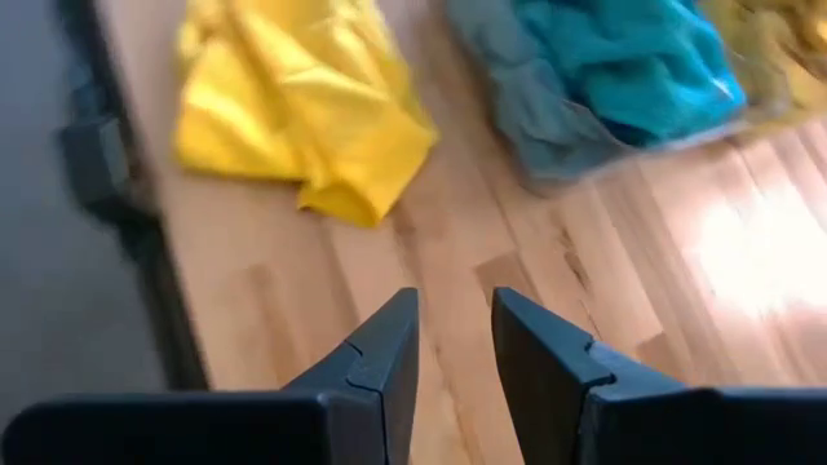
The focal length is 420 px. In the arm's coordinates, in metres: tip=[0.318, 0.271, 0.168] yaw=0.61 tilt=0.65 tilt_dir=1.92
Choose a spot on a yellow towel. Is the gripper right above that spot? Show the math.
Yellow towel: at (303, 111)
Going straight down, the gripper lands at: (381, 331)
Error right in the picture ~ -0.059 m
Error up in the picture ~ 0.135 m
Picture right, in the arm's axes = (cos(yaw), sin(yaw)) = (cos(0.61), sin(0.61)) = (0.820, 0.573)
Picture up, in the arm's axes = (-sin(yaw), cos(yaw)) = (-0.573, 0.820)
Move = error right * picture right + error up * picture up = -0.059 * (0.820, 0.573) + 0.135 * (-0.573, 0.820) = (-0.126, 0.077) m
Goal = tip + move = (0.318, 0.271) + (-0.126, 0.077) = (0.192, 0.348) m
Length of the move = sqrt((-0.126)**2 + 0.077**2) = 0.148 m
Lined up (within 0.02 m)? 0.148 >= 0.02, so no
